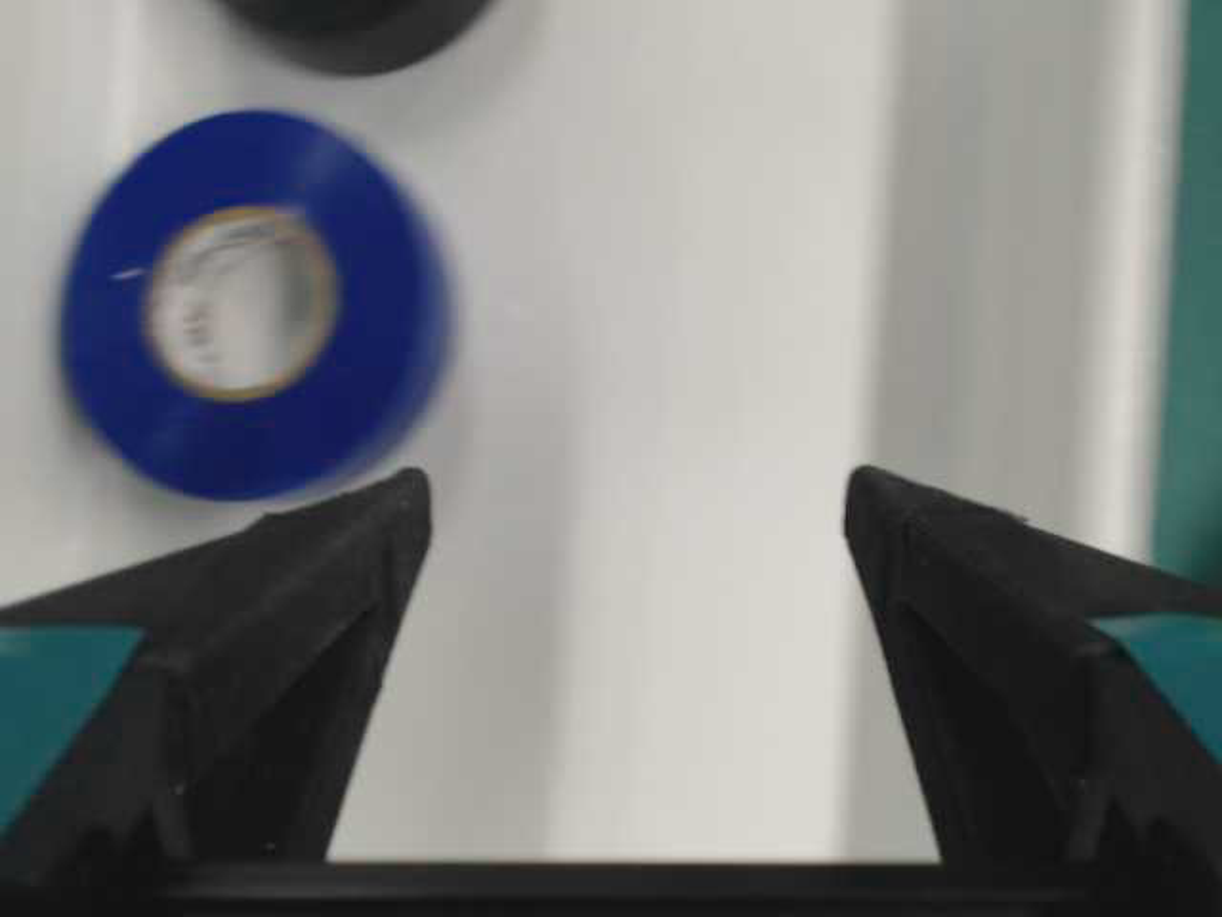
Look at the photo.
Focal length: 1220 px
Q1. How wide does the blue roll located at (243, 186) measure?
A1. About 7.2 centimeters across.

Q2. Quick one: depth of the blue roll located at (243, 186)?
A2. It's 23.0 centimeters away.

